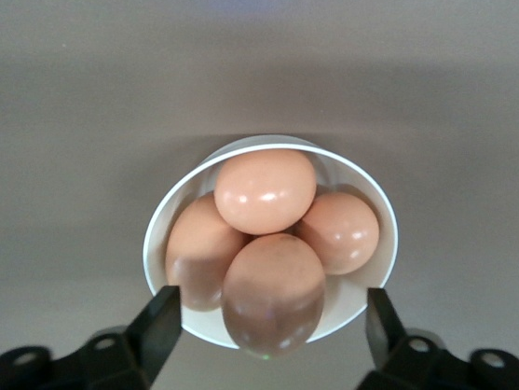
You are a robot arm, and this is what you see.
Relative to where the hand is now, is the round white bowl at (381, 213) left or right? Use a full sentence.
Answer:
With respect to the fingers, the round white bowl at (381, 213) is located on the right.
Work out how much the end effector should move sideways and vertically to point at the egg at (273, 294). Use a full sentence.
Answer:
In the plane at right angles to the fingers, the tool must move to align with the egg at (273, 294) by 0.0 centimetres left and 1.1 centimetres up.
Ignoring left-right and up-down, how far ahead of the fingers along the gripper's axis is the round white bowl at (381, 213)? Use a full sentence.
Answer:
Projected onto the approach axis, the distance from the fingertips to the round white bowl at (381, 213) comes to 2.1 centimetres.
